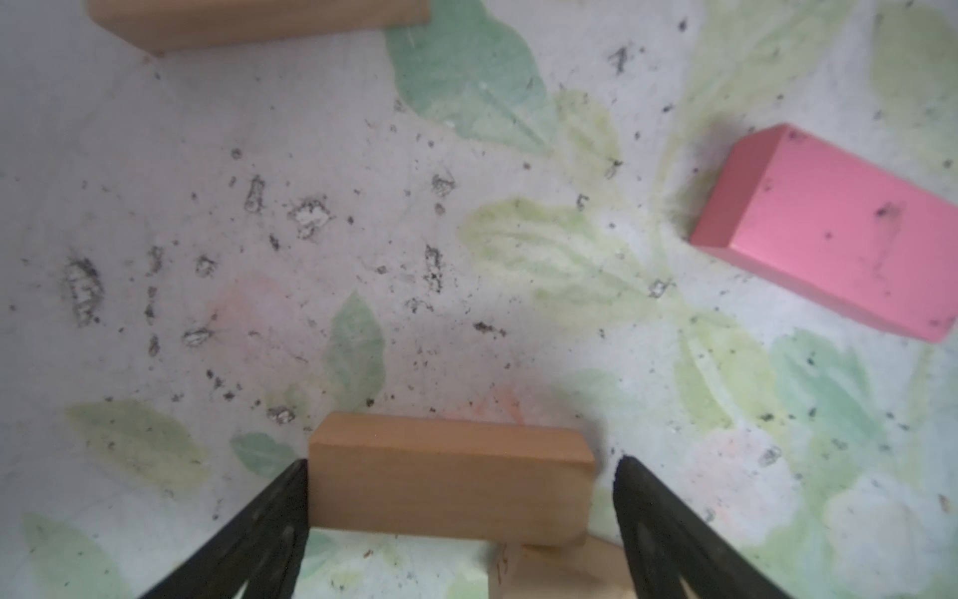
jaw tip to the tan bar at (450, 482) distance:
0.6 centimetres
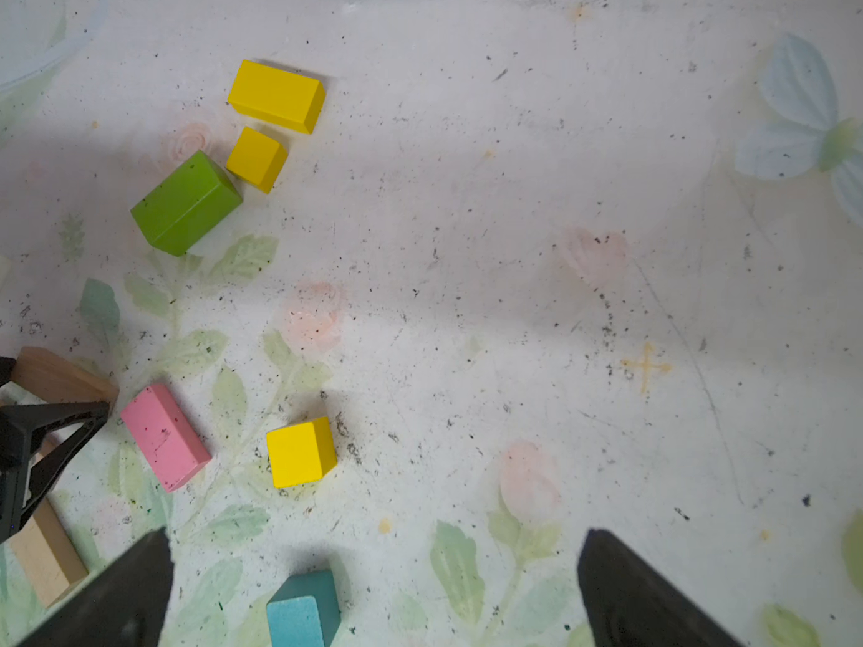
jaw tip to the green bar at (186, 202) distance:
24.2 centimetres
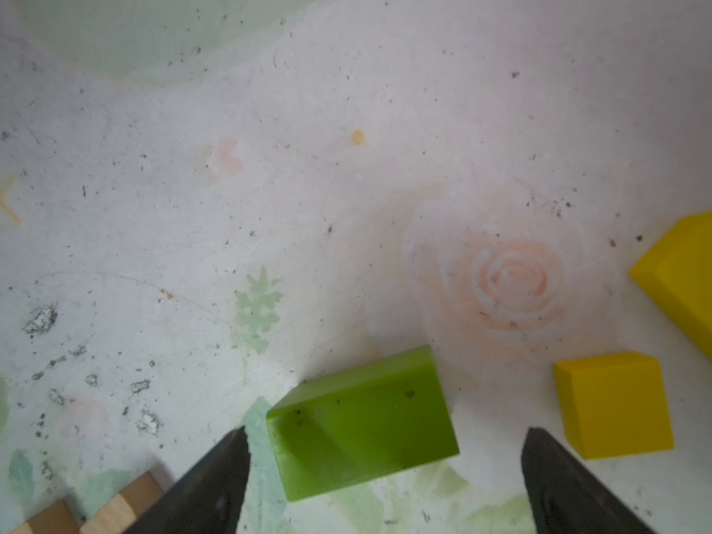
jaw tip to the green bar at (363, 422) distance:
1.5 centimetres
